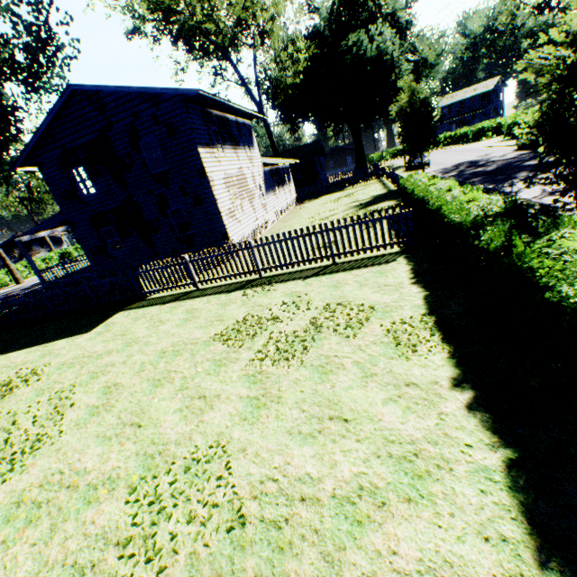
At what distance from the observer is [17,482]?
202 inches

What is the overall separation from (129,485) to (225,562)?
7.08ft

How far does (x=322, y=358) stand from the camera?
6012 mm

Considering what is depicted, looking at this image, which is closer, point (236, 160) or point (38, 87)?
point (236, 160)

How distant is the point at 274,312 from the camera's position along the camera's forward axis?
8.68 m

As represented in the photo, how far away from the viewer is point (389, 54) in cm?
4012

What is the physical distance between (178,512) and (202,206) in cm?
1442

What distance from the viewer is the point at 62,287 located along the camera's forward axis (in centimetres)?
1494

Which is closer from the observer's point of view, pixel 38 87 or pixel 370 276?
pixel 370 276

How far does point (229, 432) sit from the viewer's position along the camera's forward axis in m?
4.86

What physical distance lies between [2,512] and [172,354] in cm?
403

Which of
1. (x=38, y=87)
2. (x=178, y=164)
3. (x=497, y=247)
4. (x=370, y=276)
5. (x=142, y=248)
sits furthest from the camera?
(x=38, y=87)

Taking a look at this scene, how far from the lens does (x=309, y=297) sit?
352 inches

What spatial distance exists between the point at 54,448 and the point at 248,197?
55.6 feet

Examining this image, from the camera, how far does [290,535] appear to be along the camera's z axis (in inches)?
127

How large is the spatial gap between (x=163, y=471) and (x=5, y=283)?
47.9 metres

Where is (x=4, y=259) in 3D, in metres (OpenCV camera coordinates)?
(-34.61, -3.58, 35.22)

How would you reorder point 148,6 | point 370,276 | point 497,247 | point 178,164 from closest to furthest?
point 497,247 → point 370,276 → point 178,164 → point 148,6

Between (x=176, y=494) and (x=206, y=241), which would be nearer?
(x=176, y=494)

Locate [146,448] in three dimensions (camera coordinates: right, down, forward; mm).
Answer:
(-2478, 2793, 5035)

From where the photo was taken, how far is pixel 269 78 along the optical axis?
1299 inches

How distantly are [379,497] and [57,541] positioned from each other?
4.35 meters

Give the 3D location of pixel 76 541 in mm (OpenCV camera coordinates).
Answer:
(-2833, 3374, 3850)
